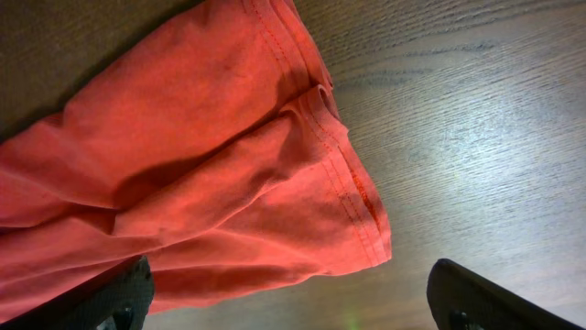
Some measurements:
Identify whether the T-shirt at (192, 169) is left or right of the gripper in the image. Tell me briefly. Left, judging by the image.
If we only count the gripper's forward direction, how far is the T-shirt from the fingertips? Tell me briefly. About 11.9 cm.
